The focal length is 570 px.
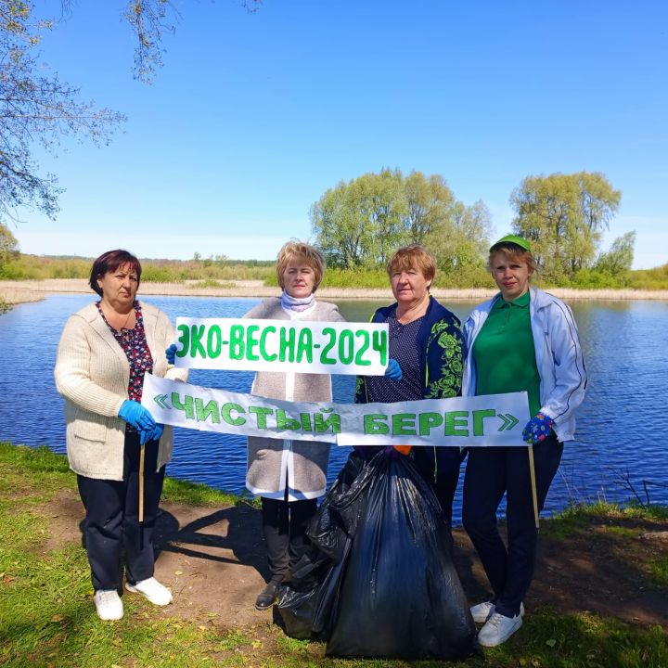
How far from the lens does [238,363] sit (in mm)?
3531

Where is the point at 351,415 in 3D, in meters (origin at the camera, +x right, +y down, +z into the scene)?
(0.10, 0.48, 3.36)

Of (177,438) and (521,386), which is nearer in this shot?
(521,386)

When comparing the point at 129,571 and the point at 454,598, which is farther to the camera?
the point at 129,571

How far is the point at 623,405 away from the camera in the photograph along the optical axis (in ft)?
48.8

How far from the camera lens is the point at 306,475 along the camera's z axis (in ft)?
11.5

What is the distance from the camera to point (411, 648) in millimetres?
2885

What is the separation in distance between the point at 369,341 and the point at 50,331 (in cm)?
2655

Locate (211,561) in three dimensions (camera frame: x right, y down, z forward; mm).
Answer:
(-897, 1675, 4168)

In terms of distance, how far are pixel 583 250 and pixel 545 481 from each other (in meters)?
53.2

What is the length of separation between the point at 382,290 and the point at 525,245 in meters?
39.4

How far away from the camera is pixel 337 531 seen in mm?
3064

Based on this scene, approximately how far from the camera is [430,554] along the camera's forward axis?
2.93m

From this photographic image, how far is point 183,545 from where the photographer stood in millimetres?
4426

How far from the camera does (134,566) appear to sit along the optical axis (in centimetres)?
356

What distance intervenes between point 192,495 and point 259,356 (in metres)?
2.91

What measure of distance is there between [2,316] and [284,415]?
34073mm

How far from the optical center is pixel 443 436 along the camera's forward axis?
127 inches

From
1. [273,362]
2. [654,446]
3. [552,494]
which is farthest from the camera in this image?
[654,446]

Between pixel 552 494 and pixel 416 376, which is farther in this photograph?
pixel 552 494

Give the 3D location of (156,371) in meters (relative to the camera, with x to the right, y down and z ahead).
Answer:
(-1.10, 0.23, 3.50)

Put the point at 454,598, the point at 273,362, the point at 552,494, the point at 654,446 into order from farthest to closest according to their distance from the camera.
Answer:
the point at 654,446 > the point at 552,494 > the point at 273,362 > the point at 454,598

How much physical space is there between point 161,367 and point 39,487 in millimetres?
2780
